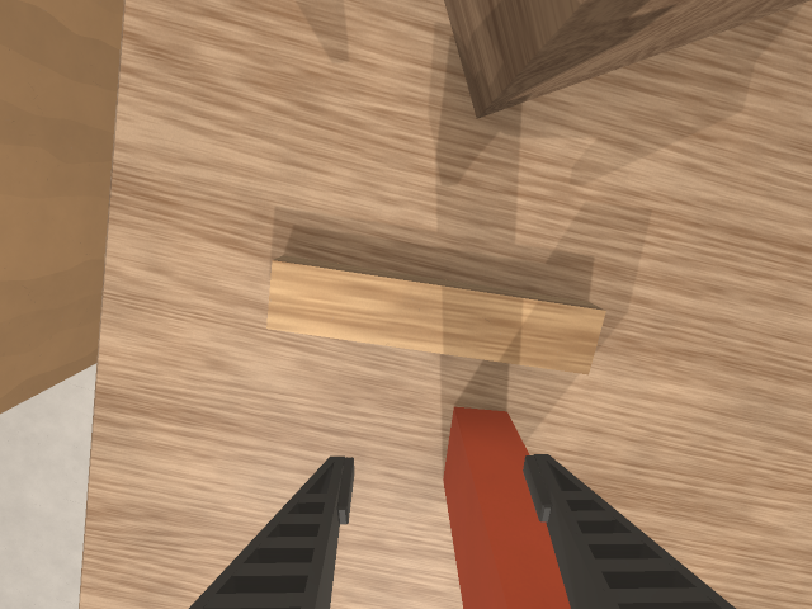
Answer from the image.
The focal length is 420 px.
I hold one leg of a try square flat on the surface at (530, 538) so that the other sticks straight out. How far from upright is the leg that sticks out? 90°
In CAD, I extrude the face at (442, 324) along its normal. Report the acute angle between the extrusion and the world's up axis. 0°
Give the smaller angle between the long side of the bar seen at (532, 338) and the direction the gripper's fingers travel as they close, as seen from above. 9°
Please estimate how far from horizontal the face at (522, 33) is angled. 90°
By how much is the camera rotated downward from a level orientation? 76°
